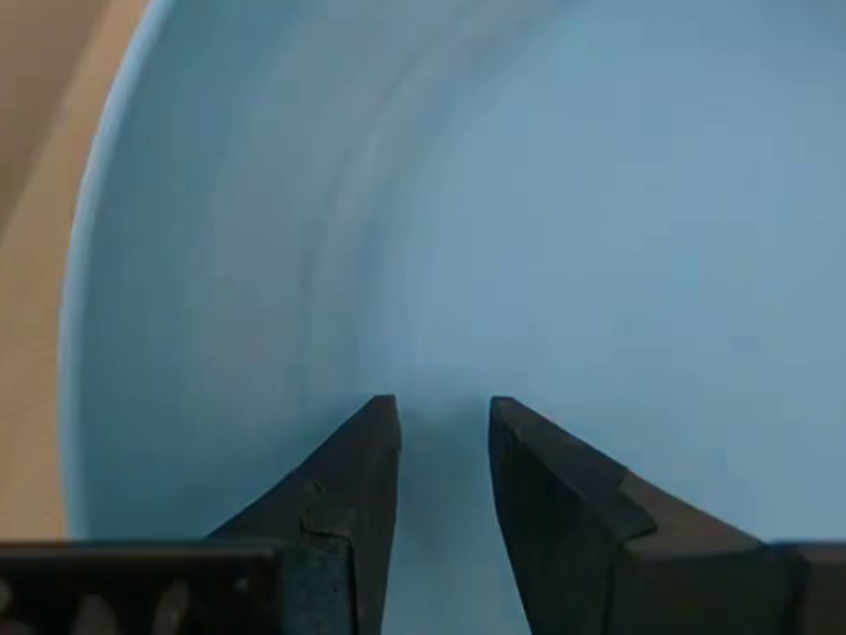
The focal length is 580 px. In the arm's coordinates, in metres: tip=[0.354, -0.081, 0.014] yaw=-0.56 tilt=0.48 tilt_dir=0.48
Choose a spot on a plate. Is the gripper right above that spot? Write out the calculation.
Plate: pixel (587, 203)
Spot straight below the gripper: (436, 418)
Gap right in the image ≈ 0.030 m
Gap up in the image ≈ 0.043 m
Image right, in the arm's axes = (cos(yaw), sin(yaw)) = (cos(-0.56), sin(-0.56)) = (0.847, -0.531)
Image up, in the arm's axes = (-sin(yaw), cos(yaw)) = (0.531, 0.847)
Move = gap right × image right + gap up × image up = 0.030 × (0.847, -0.531) + 0.043 × (0.531, 0.847) = (0.048, 0.020) m
Target = tip + move = (0.354, -0.081) + (0.048, 0.020) = (0.402, -0.061) m
Length of the move = √(0.048² + 0.020²) = 0.052 m
Lined up (within 0.02 m)? 0.052 ≥ 0.02, so no
